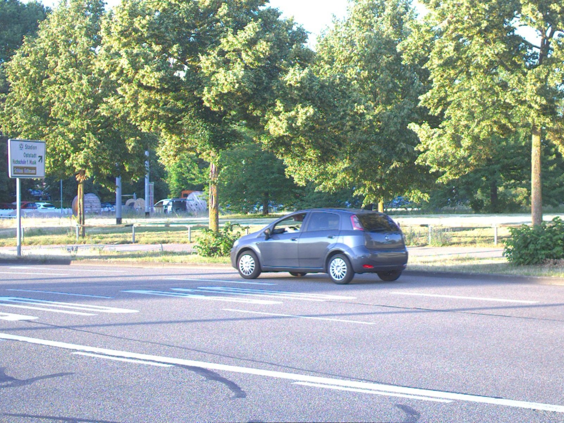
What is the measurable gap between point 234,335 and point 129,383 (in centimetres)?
406

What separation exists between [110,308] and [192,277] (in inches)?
302

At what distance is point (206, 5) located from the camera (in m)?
32.6

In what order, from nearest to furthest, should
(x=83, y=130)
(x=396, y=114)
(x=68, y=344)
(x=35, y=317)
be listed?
(x=68, y=344) < (x=35, y=317) < (x=396, y=114) < (x=83, y=130)

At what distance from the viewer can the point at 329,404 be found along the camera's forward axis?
9189 mm

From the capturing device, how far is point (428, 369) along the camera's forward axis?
36.7ft

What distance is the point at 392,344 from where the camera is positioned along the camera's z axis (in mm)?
13138

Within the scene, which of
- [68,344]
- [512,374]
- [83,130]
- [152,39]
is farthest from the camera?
[83,130]

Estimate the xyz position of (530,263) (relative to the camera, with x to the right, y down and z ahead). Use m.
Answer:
(5.52, 1.16, 26.73)

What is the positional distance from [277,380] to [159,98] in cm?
2379

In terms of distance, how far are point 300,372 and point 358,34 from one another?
97.3ft

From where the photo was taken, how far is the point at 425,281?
2412cm

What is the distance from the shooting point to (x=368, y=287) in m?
22.5

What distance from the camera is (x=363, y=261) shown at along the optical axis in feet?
75.4

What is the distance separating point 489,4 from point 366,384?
52.0 ft

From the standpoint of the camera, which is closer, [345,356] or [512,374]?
[512,374]

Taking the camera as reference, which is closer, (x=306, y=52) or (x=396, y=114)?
(x=306, y=52)

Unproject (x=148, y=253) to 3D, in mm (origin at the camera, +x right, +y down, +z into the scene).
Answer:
(-4023, 1252, 36522)

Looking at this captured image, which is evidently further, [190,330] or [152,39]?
[152,39]

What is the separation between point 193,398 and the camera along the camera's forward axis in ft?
31.1

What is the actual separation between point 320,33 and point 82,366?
77.3 feet

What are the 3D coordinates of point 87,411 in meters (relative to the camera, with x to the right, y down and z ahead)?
(-1.42, 1.45, 8.83)

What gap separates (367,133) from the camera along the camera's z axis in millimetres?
33266
